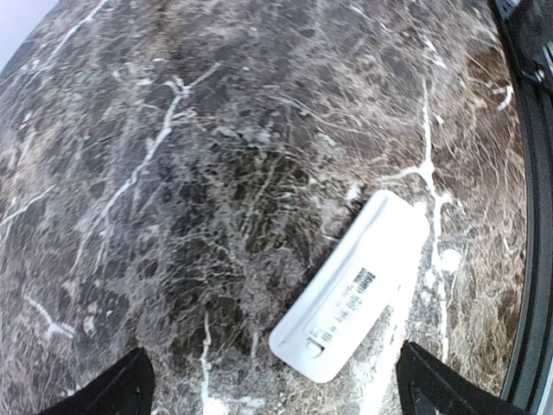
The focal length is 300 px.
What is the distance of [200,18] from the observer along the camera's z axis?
28.0 centimetres

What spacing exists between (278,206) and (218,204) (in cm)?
4.4

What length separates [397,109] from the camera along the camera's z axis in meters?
0.23

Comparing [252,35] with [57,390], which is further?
[252,35]

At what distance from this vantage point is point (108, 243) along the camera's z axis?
0.21m

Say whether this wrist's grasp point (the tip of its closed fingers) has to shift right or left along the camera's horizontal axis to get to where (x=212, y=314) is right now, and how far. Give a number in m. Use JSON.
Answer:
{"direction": "left", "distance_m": 0.040}

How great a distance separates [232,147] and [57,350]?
225 millimetres

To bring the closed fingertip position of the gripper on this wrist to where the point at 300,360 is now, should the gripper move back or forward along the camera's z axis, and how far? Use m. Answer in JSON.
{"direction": "forward", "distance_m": 0.067}

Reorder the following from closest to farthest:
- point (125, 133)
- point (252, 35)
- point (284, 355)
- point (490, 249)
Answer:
point (284, 355)
point (490, 249)
point (125, 133)
point (252, 35)

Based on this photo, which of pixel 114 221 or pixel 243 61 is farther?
pixel 243 61

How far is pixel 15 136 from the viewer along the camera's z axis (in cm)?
25.1

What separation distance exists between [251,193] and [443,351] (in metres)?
0.18

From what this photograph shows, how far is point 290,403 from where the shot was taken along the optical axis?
6.63 inches

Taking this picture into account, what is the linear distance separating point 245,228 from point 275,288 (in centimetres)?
4.6

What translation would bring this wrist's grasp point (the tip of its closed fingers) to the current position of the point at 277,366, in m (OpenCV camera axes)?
(0.003, 0.050, 0.085)

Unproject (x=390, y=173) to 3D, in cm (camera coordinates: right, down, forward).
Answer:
(9.2, -2.7, 21.3)

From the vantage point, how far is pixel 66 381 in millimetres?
174

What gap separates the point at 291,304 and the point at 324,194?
0.08 metres

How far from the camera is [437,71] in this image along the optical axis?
0.24m

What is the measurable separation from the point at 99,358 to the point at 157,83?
245 millimetres

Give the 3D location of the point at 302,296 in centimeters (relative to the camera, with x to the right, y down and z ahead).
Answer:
(2.0, 5.4, 17.4)

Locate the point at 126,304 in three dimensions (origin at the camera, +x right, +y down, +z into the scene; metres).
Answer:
(-0.105, 0.070, 0.193)

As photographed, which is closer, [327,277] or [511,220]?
[327,277]

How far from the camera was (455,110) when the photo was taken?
0.752 feet

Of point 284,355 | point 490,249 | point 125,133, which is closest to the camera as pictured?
point 284,355

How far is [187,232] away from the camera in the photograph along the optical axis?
0.21 m

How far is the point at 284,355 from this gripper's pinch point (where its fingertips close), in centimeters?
7.8
